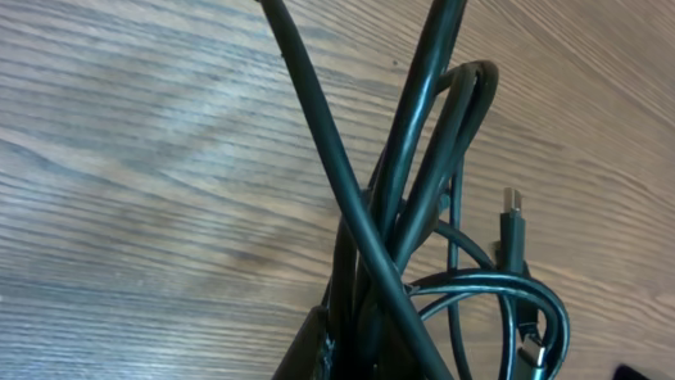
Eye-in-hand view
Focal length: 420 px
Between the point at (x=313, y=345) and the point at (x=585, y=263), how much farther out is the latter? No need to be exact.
about 0.36 metres
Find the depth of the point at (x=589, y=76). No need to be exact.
about 0.41 metres
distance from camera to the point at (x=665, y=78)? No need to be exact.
about 0.47 metres
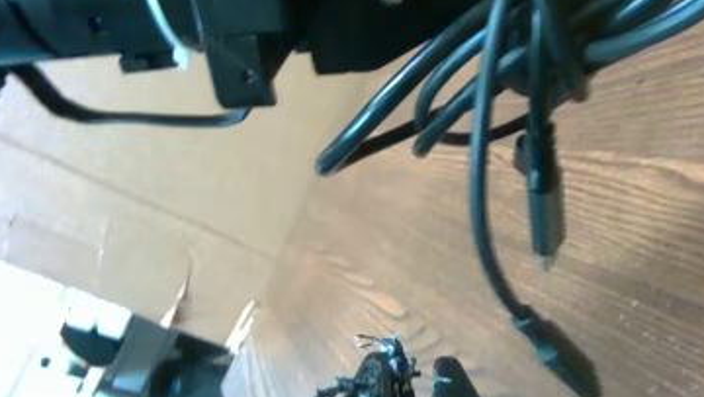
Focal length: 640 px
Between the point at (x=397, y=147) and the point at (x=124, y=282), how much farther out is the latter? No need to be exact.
about 0.20 metres
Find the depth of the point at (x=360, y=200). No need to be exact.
about 0.78 metres
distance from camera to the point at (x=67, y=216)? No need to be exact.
about 0.90 metres
